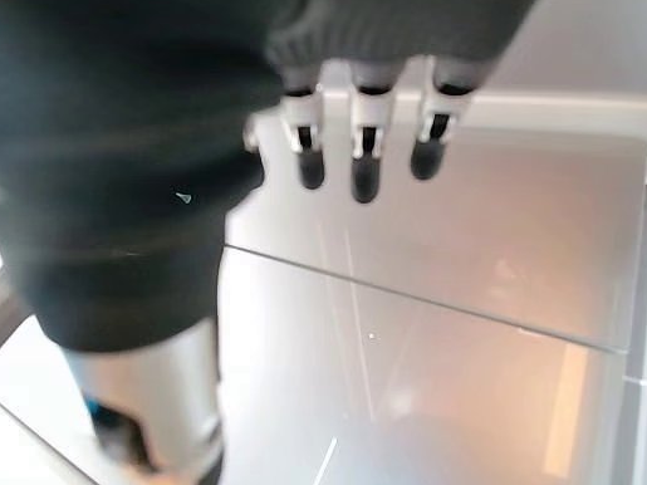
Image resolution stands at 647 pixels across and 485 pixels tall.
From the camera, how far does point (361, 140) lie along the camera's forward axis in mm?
182

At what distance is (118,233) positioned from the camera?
0.197ft

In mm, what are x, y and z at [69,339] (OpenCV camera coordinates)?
(-44, 17, 66)

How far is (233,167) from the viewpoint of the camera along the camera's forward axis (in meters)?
0.067

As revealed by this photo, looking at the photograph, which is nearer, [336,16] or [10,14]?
[10,14]

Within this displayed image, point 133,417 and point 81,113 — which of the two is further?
point 133,417

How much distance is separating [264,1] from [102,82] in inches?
0.93

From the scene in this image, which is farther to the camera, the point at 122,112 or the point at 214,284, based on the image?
the point at 214,284

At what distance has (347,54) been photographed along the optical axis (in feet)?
0.265

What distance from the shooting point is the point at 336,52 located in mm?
79

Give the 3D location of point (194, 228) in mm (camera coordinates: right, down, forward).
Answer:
(-21, -2, 66)

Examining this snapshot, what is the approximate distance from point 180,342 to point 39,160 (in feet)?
0.120

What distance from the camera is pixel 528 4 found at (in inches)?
3.15

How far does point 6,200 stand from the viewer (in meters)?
0.055

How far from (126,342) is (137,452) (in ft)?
0.081

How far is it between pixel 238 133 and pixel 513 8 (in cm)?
5.6

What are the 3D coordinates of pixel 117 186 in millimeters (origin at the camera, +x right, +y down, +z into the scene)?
(-30, -8, 58)

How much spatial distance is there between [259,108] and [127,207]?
1.01 inches

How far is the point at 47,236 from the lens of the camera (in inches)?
2.27

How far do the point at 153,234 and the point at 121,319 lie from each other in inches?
0.67

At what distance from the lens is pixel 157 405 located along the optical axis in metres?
0.072
